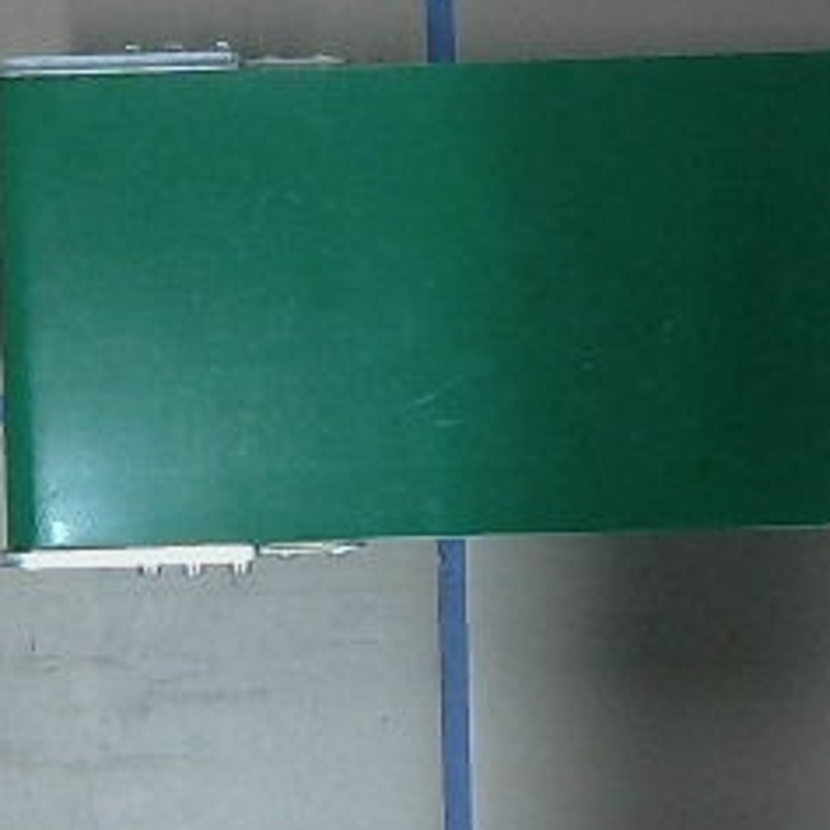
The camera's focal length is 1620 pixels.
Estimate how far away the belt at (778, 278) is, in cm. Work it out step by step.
Physical size ≈ 14.8 cm
Edges: (772, 55), (786, 524)
Apparent size = √((786 - 772)² + (524 - 55)²) = 469 px
Depth = focal length · physical size / apparent size = 1620 · 14.8 / 469 = 51.1 cm
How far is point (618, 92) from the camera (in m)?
0.513
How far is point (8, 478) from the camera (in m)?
0.518
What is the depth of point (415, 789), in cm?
58.9
